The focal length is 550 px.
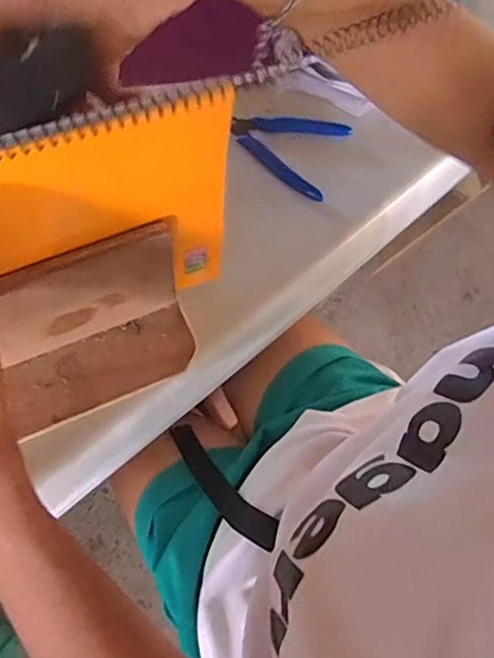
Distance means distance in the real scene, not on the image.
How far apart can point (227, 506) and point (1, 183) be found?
33.5 centimetres

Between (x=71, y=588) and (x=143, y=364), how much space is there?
173 mm

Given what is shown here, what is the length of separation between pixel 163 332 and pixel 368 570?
21.9 cm

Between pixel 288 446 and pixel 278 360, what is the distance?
0.169 m

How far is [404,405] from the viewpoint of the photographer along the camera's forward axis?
356 millimetres

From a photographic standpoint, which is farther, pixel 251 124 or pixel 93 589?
pixel 251 124

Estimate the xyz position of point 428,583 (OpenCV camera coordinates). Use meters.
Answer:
(0.070, 0.099, 0.236)

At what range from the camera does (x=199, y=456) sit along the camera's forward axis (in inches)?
22.58

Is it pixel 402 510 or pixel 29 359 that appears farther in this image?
pixel 29 359

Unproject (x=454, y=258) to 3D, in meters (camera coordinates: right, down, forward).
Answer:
(0.497, -0.177, 1.366)

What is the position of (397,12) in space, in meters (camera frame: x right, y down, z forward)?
(0.077, -0.165, 0.276)

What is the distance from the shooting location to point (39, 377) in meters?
0.394

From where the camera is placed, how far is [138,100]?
0.796 feet

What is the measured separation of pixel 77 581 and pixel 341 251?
1.104 feet

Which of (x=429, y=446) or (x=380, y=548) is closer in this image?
(x=380, y=548)

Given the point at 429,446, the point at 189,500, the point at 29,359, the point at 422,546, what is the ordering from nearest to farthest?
the point at 422,546, the point at 429,446, the point at 29,359, the point at 189,500

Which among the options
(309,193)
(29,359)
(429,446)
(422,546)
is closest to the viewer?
(422,546)

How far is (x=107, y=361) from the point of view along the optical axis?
0.405m

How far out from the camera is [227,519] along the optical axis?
1.558 ft

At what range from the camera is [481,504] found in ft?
0.807

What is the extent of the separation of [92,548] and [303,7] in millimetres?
1044

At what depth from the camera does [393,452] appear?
1.064 ft

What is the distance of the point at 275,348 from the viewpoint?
0.659 metres
